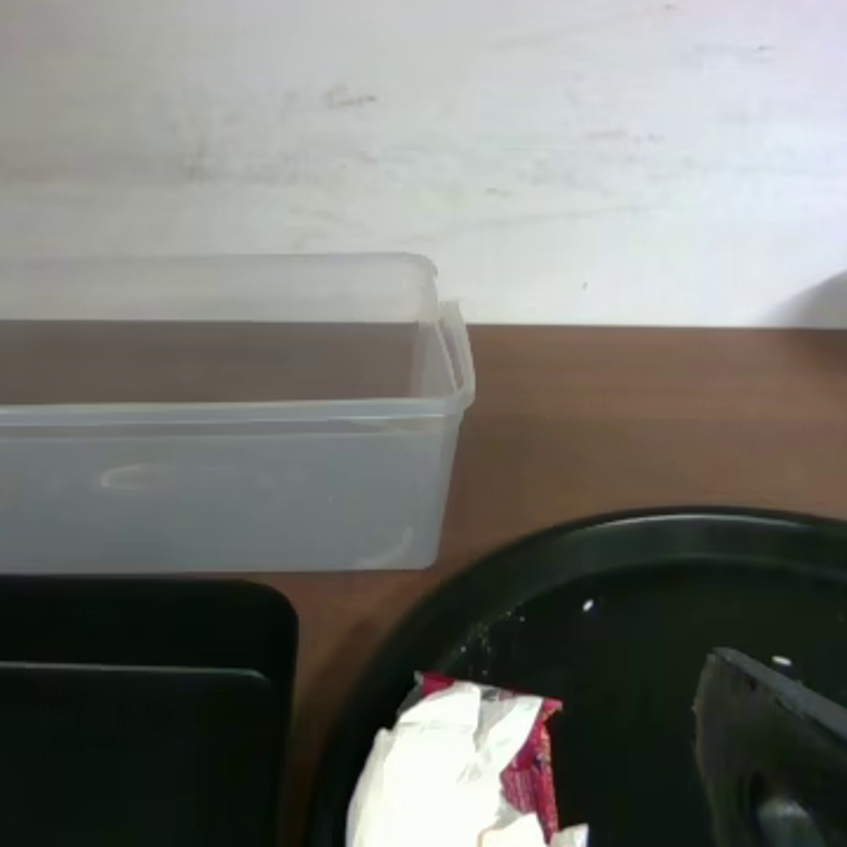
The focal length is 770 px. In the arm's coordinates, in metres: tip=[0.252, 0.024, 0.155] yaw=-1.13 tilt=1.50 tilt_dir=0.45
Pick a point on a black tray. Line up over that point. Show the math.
Black tray: pixel (116, 674)
Where the gripper would land: below the picture
Gap right in the picture ≈ -0.088 m
Gap up in the picture ≈ 0.150 m
Picture right, in the arm's axes = (cos(yaw), sin(yaw)) = (cos(-1.13), sin(-1.13)) = (0.427, -0.904)
Picture up, in the arm's axes = (-sin(yaw), cos(yaw)) = (0.904, 0.427)
Move = gap right × picture right + gap up × picture up = -0.088 × (0.427, -0.904) + 0.150 × (0.904, 0.427) = (0.098, 0.144) m
Goal = tip + move = (0.252, 0.024) + (0.098, 0.144) = (0.350, 0.168) m
Distance to move = √(0.098² + 0.144²) = 0.174 m
Lined up to begin with (within 0.02 m)? 0.174 ≥ 0.02, so no
